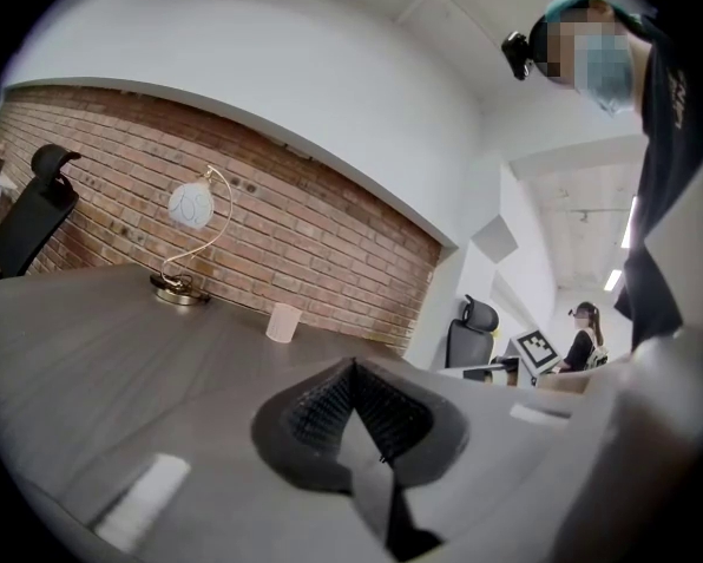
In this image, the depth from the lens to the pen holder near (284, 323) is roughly 507 millimetres.
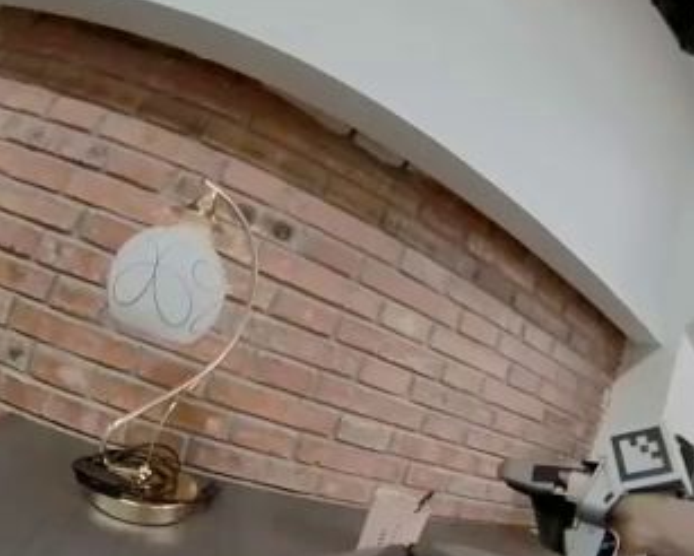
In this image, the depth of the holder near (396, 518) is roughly 382 millimetres.
